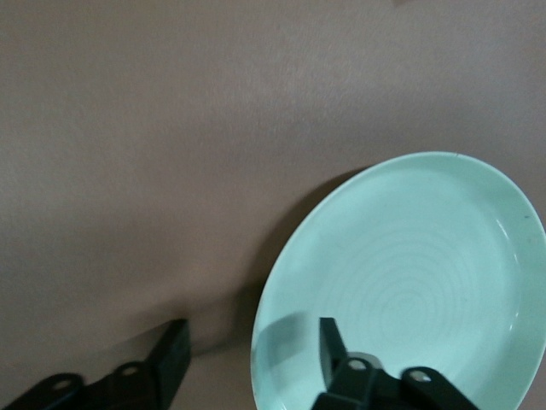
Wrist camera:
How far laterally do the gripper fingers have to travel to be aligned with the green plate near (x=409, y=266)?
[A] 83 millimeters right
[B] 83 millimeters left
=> [A] 83 millimeters right
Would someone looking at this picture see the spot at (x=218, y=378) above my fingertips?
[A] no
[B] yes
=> [A] no
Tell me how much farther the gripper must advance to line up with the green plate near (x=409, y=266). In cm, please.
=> 1.8 centimeters
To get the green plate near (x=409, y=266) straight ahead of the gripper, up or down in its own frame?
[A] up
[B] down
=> [A] up
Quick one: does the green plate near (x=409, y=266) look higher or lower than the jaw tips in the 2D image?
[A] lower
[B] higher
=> [B] higher
